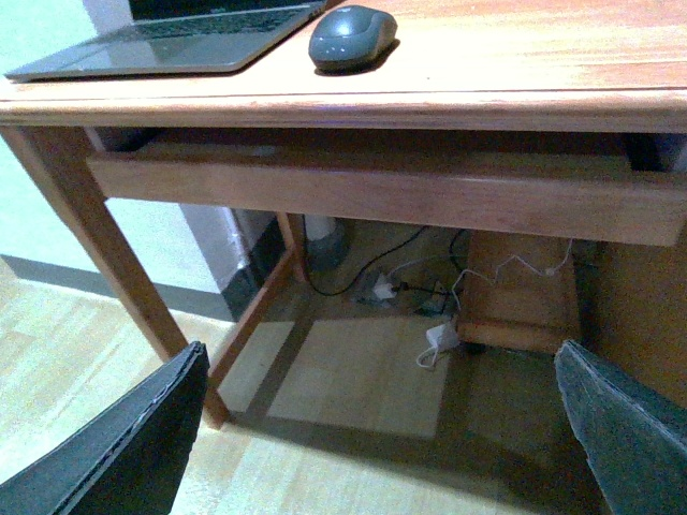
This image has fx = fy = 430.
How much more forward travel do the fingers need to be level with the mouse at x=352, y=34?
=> 26.3 cm ahead.
